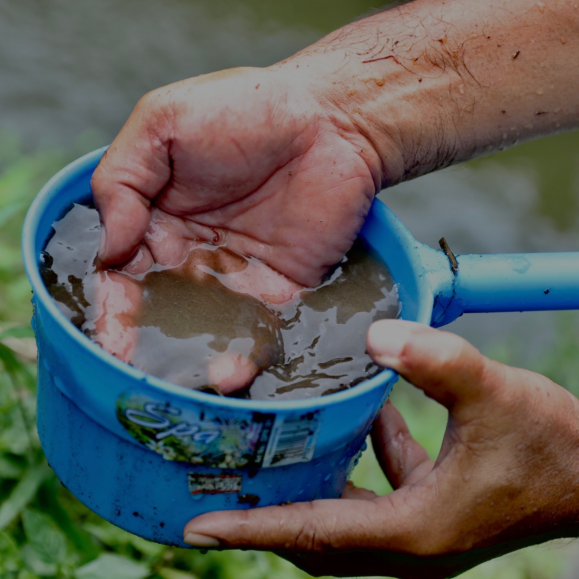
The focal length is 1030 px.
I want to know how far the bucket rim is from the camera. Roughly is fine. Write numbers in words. Thirty-six centimetres.
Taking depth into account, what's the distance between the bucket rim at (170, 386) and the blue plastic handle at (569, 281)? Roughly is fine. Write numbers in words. Nineteen centimetres.
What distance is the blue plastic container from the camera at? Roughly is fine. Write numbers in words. Thirty-eight centimetres.
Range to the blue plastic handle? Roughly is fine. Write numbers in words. Forty-five centimetres.
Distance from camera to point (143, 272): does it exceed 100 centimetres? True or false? False.
